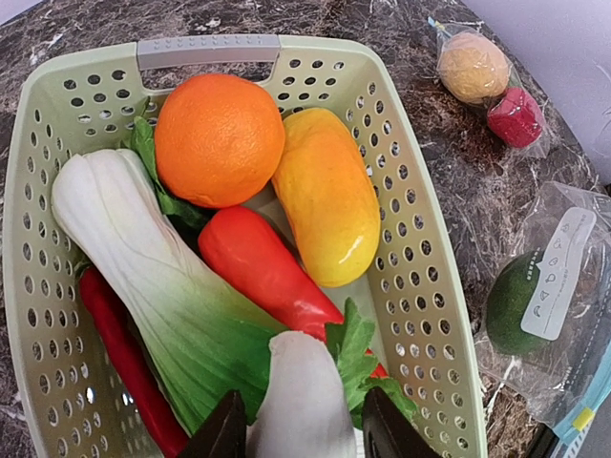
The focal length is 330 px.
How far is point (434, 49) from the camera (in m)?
0.343
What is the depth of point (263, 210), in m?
0.218
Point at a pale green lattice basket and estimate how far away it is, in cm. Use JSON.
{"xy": [431, 315], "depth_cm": 16.8}
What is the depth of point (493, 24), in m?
0.429
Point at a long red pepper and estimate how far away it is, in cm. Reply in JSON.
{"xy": [263, 272], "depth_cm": 17.2}
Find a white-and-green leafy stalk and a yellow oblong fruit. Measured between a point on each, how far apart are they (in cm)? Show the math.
White-and-green leafy stalk: pixel (162, 277), depth ≈ 13.9 cm
Yellow oblong fruit: pixel (327, 196), depth ≈ 17.8 cm
Offset in the image plane ≈ 8.7 cm
Depth offset = 17.8 − 13.9 = 3.9 cm
Total distance = √(offset in the image plane² + depth offset²) = √(8.7² + 3.9²) = 9.5 cm
